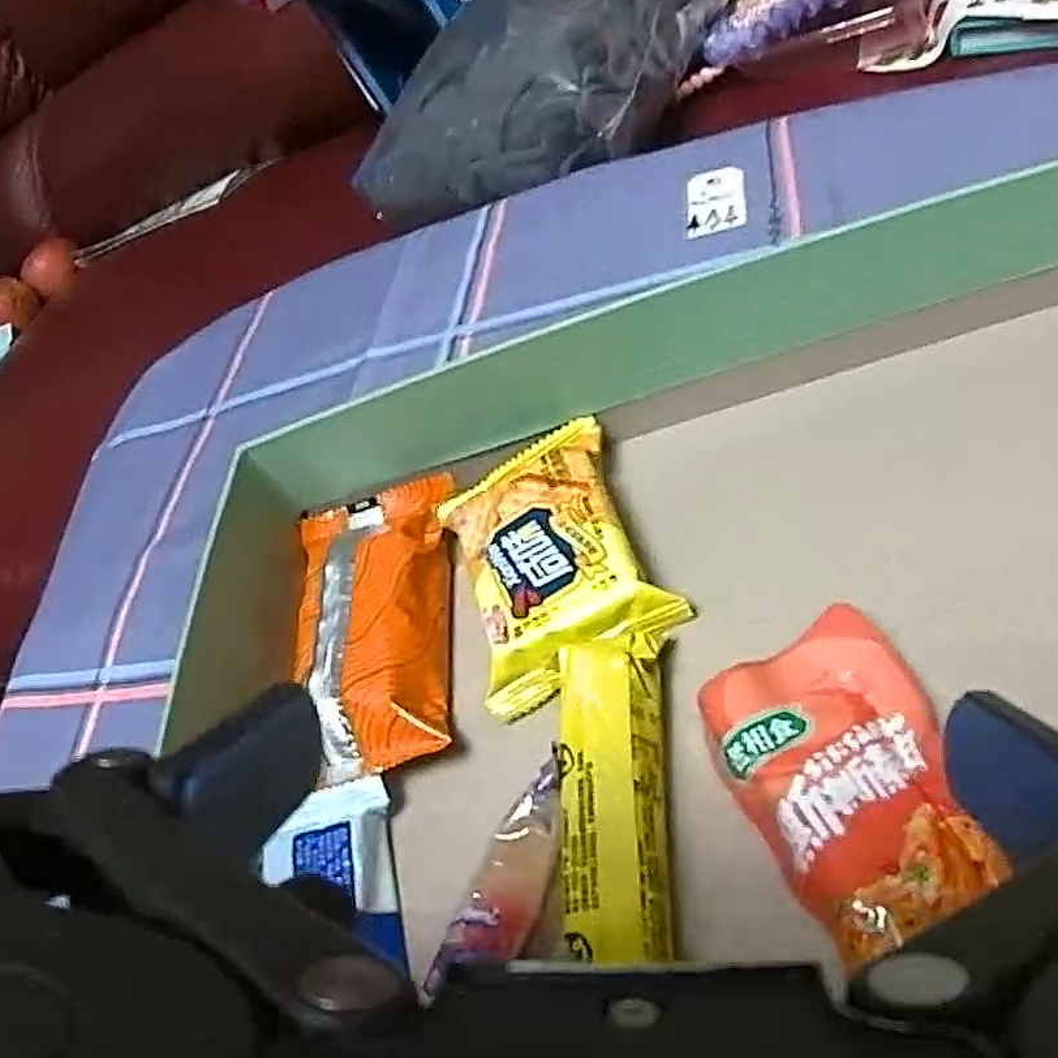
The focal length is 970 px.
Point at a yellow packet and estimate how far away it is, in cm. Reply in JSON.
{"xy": [609, 748], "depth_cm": 23.5}
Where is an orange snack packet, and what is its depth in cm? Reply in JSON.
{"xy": [378, 579], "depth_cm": 31.0}
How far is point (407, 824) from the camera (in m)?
0.271
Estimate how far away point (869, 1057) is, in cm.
4.9
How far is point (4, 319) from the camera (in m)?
1.001
